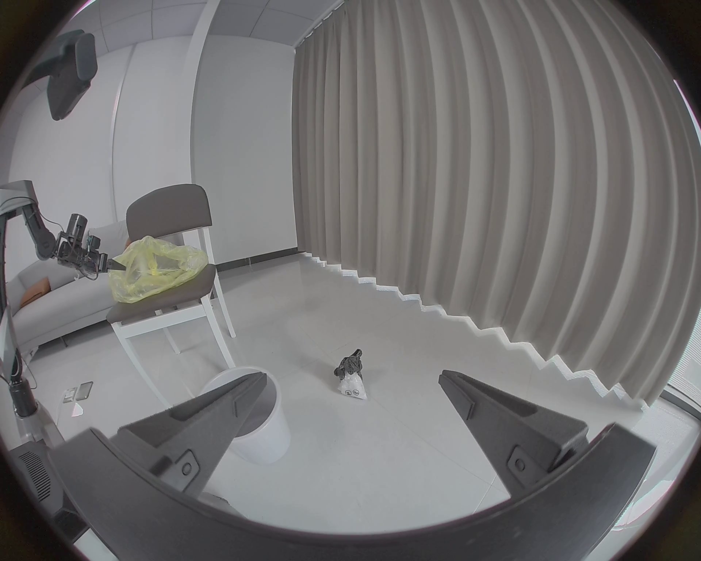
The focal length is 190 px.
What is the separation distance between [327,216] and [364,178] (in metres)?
0.592

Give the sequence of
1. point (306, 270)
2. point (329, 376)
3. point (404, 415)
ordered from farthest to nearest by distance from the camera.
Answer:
1. point (306, 270)
2. point (329, 376)
3. point (404, 415)

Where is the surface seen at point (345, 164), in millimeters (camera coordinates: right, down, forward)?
(-40, -985, 1447)

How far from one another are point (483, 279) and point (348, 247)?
116.7 centimetres

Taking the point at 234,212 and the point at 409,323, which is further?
the point at 234,212

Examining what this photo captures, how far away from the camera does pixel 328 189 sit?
5.527ft

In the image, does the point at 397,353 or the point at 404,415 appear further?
the point at 397,353

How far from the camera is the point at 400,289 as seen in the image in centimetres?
136.4

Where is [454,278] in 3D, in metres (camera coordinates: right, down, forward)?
(0.591, -0.016, 0.990)

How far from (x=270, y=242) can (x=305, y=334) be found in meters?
1.667

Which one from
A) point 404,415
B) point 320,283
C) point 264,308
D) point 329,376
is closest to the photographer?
point 404,415

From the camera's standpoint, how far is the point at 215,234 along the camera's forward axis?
5.932 ft

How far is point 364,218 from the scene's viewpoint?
4.767ft

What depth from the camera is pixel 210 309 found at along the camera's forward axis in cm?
51.9

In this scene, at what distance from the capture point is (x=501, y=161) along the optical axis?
636 millimetres

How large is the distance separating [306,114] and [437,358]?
254.2cm

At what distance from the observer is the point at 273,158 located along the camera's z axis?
1941 mm

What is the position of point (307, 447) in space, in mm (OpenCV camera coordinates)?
(-134, 514, 462)

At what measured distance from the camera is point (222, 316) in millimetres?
1126

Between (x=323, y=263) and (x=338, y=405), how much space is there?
1.669 m

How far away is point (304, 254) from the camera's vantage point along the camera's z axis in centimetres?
254.6

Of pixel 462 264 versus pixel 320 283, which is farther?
pixel 320 283

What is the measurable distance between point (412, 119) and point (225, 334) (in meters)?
1.682
